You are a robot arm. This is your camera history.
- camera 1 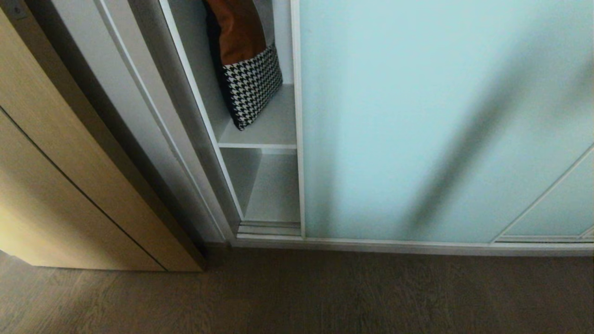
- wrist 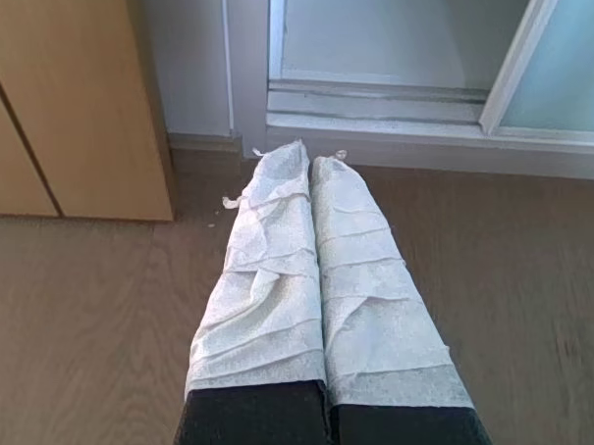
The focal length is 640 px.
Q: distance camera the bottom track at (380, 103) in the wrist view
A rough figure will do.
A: 90 cm
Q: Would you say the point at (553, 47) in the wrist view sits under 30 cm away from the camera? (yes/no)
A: no
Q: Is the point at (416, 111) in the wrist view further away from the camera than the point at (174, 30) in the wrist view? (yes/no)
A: yes
